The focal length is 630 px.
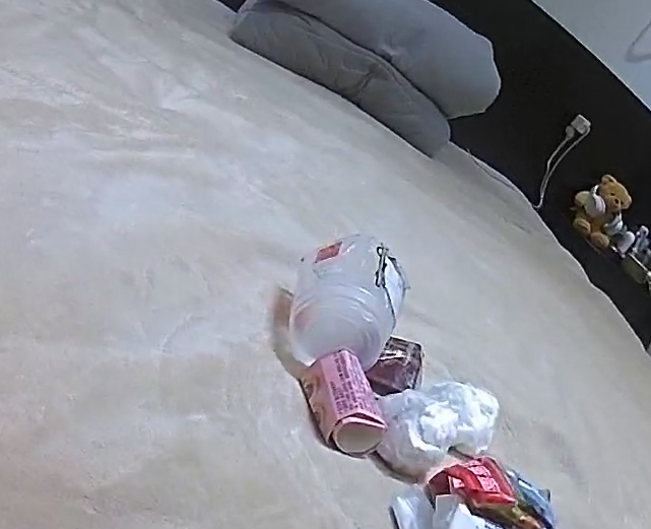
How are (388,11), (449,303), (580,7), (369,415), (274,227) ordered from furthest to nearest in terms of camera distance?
1. (580,7)
2. (388,11)
3. (449,303)
4. (274,227)
5. (369,415)

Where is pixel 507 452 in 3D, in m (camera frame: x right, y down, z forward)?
(0.135, 0.137, 0.437)

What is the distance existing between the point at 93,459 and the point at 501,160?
211.0 cm

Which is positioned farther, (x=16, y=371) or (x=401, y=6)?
(x=401, y=6)

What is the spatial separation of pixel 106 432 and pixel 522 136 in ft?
6.916

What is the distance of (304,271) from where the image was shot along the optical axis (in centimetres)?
41.2

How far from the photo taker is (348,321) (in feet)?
1.224

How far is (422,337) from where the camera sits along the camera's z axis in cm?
52.0

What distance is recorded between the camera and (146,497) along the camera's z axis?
223mm

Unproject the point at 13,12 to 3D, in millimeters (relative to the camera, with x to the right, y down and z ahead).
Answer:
(-374, -324, 656)

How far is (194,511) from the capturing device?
0.762 feet

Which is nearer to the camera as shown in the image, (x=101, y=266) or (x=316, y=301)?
(x=101, y=266)

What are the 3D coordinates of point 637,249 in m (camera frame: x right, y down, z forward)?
(1.212, -0.103, 2.257)

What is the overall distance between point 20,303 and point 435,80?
144.9 cm

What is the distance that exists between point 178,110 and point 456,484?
531 mm

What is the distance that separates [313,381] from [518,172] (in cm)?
198.7

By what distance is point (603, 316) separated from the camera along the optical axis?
1185 millimetres

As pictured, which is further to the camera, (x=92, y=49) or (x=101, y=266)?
(x=92, y=49)

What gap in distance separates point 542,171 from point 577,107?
27.5cm

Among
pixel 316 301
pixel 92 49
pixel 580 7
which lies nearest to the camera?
pixel 316 301

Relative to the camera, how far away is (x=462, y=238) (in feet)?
3.152

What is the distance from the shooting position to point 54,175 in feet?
1.285

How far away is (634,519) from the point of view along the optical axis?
478mm
